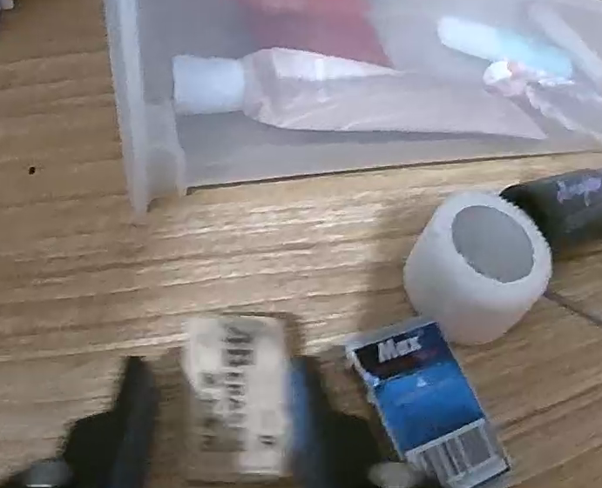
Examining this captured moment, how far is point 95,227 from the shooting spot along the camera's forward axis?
0.15 meters

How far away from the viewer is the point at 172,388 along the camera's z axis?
128mm

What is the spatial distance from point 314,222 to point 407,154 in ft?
0.15

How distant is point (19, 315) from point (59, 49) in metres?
0.14

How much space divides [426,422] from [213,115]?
9.8 cm

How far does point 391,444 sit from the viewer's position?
4.82 inches

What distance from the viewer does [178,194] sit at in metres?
0.17

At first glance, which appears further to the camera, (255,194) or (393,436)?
(255,194)

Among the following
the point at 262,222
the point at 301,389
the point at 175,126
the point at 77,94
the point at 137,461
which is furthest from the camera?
the point at 77,94

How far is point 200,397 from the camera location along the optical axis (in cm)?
12.0

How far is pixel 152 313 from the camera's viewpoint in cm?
14.0

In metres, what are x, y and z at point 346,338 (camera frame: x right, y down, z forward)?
(0.013, 0.026, 0.145)

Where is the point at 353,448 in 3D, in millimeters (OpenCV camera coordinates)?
(10, 37, 91)

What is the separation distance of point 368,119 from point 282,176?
3.4cm

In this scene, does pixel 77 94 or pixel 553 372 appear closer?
pixel 553 372

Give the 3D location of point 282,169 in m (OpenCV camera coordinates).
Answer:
(-0.006, -0.024, 0.172)

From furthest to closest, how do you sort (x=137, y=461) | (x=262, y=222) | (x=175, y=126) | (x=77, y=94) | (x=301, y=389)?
(x=77, y=94)
(x=262, y=222)
(x=175, y=126)
(x=301, y=389)
(x=137, y=461)

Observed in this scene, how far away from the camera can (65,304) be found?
13.7 cm

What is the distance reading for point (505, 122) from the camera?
0.609ft

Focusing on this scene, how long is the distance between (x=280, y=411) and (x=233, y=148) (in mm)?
78

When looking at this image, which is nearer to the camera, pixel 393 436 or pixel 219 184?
pixel 393 436

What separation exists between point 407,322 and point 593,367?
6.9 cm

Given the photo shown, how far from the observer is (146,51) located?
11.6 centimetres
